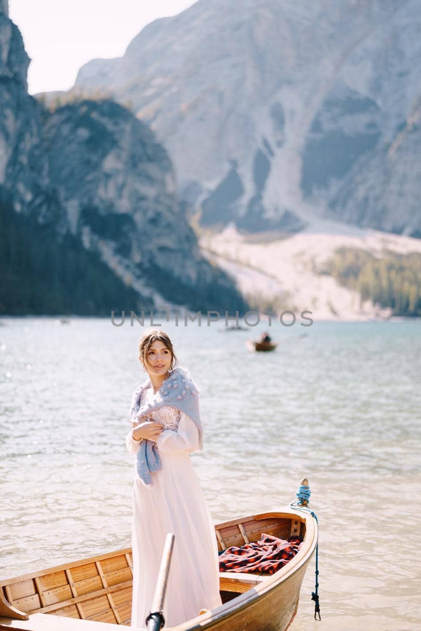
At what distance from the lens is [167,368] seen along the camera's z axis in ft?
22.6

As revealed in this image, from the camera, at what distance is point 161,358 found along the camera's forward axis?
685 cm

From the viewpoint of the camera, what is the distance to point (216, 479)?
17306mm

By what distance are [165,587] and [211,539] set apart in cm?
134

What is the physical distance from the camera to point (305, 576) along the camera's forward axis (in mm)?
11236

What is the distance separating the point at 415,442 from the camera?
22.7 metres

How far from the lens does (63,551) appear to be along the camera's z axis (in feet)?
38.9

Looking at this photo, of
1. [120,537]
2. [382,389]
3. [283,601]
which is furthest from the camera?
[382,389]

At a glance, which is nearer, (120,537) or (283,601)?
(283,601)

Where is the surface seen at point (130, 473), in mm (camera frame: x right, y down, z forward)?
(-2027, 4022, 17946)

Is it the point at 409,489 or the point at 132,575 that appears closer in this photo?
the point at 132,575

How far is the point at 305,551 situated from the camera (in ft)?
27.9

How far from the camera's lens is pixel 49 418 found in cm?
2777

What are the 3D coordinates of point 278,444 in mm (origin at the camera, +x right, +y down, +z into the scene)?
(2158, 4136, 22447)

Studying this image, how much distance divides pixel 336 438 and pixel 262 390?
51.2ft

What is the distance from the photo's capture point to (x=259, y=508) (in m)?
14.5

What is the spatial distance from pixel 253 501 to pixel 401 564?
4406 millimetres

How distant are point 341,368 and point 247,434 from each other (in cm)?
3077

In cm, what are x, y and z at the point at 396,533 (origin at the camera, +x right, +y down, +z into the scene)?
(337, 396, 1276)

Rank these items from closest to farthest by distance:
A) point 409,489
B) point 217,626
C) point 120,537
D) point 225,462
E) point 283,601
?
1. point 217,626
2. point 283,601
3. point 120,537
4. point 409,489
5. point 225,462

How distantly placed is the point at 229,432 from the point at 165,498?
18.3 meters

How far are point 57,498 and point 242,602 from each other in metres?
9.36

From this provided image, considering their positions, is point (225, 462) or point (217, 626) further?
point (225, 462)
